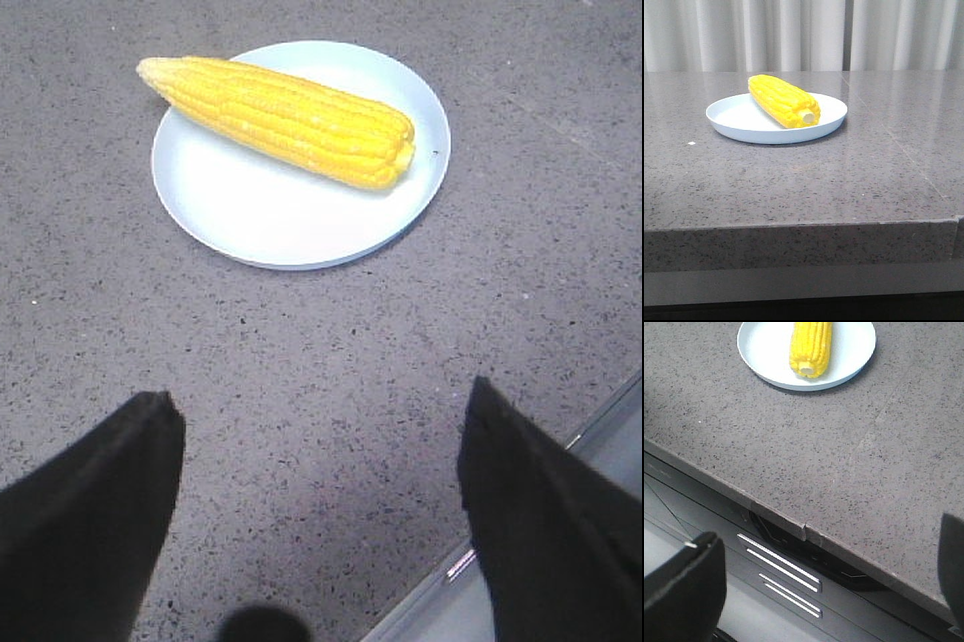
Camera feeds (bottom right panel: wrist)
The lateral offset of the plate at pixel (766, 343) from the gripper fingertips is 90 mm left.
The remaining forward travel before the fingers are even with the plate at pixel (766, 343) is 425 mm.
